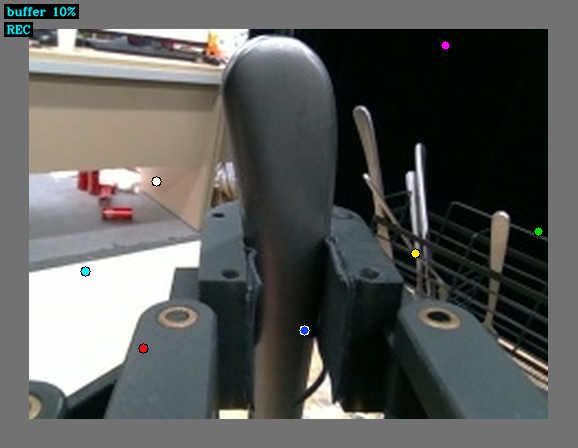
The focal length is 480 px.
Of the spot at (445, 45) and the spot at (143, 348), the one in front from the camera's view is the spot at (143, 348).
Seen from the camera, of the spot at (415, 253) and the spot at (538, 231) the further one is the spot at (538, 231).
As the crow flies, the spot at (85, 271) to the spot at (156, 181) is 196.1cm.
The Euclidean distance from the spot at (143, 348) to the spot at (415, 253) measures 45.5cm.
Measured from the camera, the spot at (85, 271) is 51.1cm away.
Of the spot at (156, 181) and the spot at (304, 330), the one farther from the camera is the spot at (156, 181).
